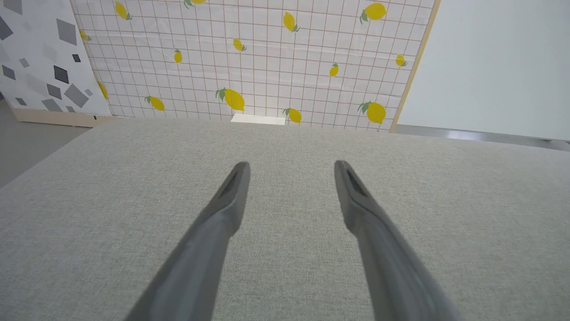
whether the surface at (x=520, y=201) is farther from the viewer than the surface at (x=187, y=98)
=> Nope
Relative to the camera, is the surface at (x=284, y=47) farther off than the surface at (x=87, y=117)?
=> Nope
Need the closer of the surface at (x=475, y=87) and the surface at (x=148, y=253) to the camera.
=> The surface at (x=148, y=253)
Tell me how far into the scene the surface at (x=297, y=290) sits, measured from the camera.
=> ~17 cm
how far the surface at (x=87, y=117) from the surface at (x=297, y=290)
=> ~130 cm
